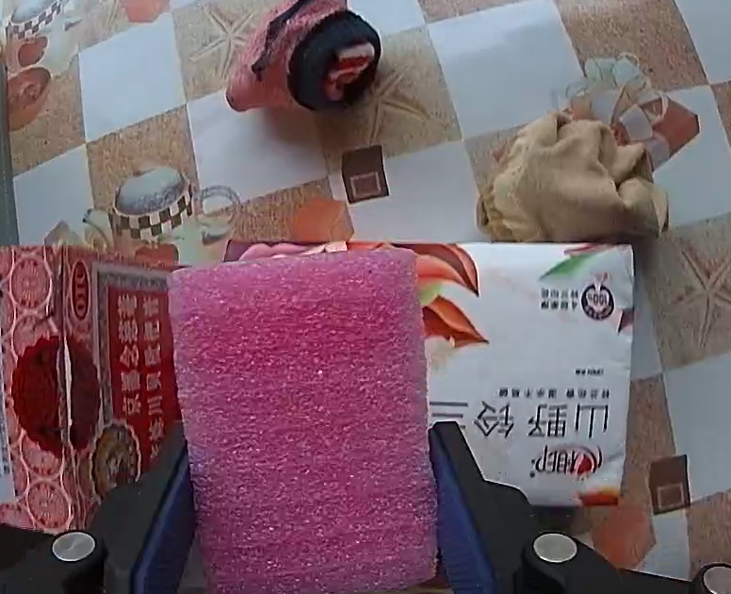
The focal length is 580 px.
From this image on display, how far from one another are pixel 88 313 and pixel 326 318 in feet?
0.233

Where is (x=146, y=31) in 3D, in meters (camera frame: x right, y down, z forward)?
(-0.124, -0.153, 0.292)

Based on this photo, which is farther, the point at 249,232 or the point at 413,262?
the point at 249,232

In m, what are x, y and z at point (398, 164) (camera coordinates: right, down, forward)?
(0.016, -0.061, 0.266)

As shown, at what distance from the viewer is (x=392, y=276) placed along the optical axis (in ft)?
0.372

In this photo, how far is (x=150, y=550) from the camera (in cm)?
7.5

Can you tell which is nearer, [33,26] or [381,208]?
[381,208]

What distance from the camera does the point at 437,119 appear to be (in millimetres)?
263

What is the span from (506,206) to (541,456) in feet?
0.314

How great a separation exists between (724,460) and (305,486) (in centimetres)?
22.6

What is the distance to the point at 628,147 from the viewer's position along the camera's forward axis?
218 millimetres

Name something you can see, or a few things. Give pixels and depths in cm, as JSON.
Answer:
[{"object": "pink sponge", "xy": [309, 425], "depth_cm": 10.8}]

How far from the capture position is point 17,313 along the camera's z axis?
13.0 centimetres

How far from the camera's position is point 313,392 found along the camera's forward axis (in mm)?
108

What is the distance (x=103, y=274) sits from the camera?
0.485 feet

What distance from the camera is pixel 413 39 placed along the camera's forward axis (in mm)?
266

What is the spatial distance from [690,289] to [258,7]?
0.857 ft

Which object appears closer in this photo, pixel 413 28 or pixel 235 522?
pixel 235 522
